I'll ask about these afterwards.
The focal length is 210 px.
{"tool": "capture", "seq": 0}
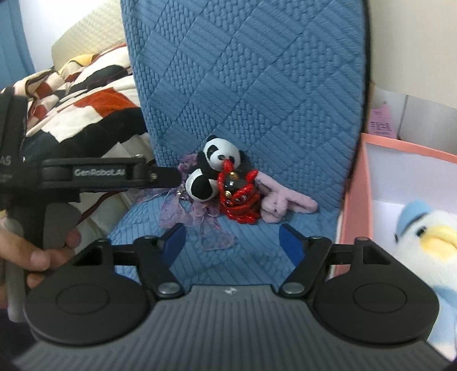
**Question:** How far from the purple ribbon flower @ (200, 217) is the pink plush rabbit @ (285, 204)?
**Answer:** 13.2cm

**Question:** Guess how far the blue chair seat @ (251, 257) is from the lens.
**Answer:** 26.2cm

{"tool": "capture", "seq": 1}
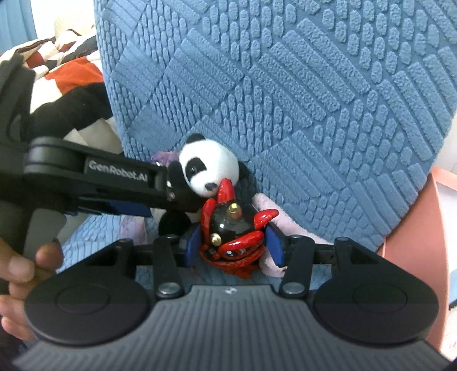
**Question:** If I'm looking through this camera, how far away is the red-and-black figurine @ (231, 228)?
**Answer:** 11.8cm

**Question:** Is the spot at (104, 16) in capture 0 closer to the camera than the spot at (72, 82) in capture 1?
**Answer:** no

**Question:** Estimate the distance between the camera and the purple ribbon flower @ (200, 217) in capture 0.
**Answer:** 32.3cm

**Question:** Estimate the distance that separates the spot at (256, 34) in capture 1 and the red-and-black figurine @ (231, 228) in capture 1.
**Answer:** 12.4cm

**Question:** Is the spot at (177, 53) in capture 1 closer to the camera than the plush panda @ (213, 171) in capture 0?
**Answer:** yes

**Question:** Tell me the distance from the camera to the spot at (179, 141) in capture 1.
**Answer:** 22.8cm

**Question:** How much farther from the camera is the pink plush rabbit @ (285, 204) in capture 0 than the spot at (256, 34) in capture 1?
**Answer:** 16.5cm

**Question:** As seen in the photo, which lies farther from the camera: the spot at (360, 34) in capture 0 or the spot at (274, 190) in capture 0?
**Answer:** the spot at (274, 190) in capture 0

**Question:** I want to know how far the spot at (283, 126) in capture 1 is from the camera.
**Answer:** 15.0cm

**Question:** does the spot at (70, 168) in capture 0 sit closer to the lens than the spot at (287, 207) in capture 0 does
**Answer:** yes

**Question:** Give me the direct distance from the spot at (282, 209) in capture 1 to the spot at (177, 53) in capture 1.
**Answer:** 17.4cm

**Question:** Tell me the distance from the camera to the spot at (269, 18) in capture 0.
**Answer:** 18.4cm

